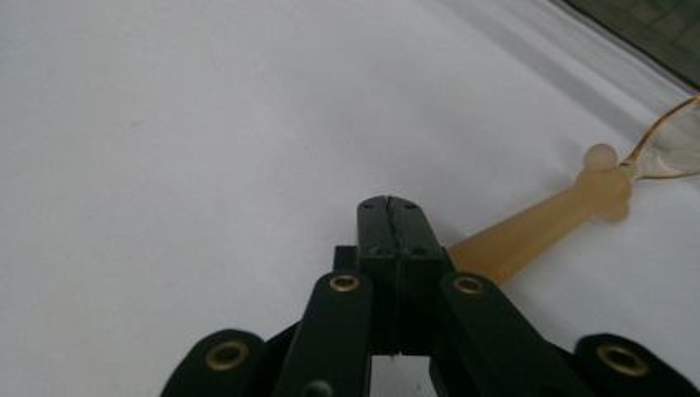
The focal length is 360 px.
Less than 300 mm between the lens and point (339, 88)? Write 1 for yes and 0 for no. 1
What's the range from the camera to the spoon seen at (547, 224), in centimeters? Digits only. 11.6
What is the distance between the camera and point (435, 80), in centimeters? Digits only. 13.8
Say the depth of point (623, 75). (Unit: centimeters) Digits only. 13.1
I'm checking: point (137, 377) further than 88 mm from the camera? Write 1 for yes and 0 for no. 1
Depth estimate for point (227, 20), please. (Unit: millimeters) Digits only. 158
